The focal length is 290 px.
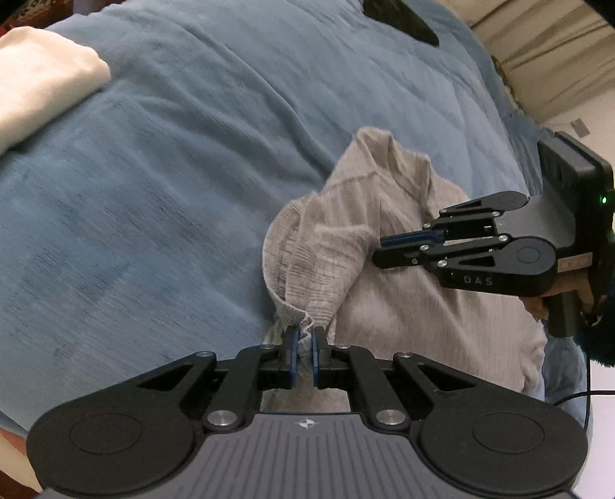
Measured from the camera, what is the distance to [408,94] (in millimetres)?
444

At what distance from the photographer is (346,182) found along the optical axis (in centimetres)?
24.8

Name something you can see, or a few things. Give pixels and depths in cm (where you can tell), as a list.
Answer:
- black cable (577, 395)
- blue blanket (173, 173): 17.0 cm
- grey ribbed garment (404, 307)
- folded cream garment (42, 77)

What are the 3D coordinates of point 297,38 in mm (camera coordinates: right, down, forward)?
(-14, -336, 319)

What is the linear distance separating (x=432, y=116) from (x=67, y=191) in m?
0.553

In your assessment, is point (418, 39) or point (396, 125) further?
point (418, 39)

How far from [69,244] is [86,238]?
10 millimetres

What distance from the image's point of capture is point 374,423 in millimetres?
61

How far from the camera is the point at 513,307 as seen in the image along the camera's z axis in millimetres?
351

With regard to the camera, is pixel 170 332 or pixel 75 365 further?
pixel 170 332

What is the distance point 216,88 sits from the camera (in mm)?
211

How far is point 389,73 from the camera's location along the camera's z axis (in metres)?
0.444

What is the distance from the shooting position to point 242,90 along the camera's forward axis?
0.229 metres

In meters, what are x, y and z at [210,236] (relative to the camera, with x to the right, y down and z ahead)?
(-0.063, -0.021, 0.178)

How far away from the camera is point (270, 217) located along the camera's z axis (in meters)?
0.220

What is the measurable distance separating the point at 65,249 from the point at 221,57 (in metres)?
0.237

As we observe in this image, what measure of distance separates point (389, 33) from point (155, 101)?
76.0 cm

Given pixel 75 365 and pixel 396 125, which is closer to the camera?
pixel 75 365
